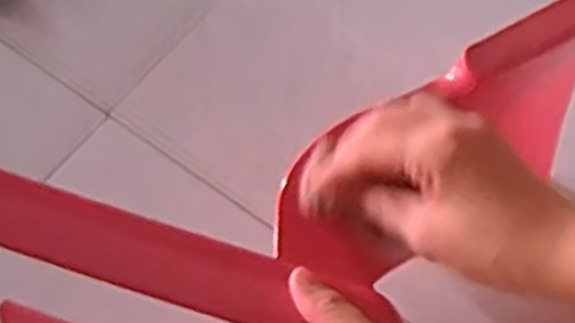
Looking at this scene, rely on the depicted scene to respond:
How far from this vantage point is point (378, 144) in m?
0.424

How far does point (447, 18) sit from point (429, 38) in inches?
1.21

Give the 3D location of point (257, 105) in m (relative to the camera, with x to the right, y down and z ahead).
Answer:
(-0.030, -0.057, 0.877)

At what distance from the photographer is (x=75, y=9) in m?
0.964

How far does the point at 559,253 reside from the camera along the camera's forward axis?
37.2cm

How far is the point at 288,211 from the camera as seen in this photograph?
466 mm

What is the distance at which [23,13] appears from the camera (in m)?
0.971

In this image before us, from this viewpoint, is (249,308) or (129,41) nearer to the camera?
(249,308)

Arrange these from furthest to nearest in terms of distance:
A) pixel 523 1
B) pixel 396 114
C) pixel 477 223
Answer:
pixel 523 1
pixel 396 114
pixel 477 223

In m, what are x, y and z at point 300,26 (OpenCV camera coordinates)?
(0.015, -0.144, 0.911)

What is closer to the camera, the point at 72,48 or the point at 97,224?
the point at 97,224

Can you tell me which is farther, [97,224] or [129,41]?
[129,41]

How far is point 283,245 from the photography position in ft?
1.483

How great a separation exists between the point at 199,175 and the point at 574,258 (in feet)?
1.729

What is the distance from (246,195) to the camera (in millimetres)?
832

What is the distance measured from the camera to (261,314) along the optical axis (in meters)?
0.405

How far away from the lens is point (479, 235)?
0.390 m

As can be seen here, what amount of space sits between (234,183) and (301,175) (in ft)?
1.206

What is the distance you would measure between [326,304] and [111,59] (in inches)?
23.41

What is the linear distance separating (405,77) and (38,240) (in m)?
0.523

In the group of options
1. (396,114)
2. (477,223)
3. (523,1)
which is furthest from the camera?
(523,1)

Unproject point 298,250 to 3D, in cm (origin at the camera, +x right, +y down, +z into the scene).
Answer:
(0.6, 4.7, 45.0)

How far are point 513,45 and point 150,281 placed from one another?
0.840 feet
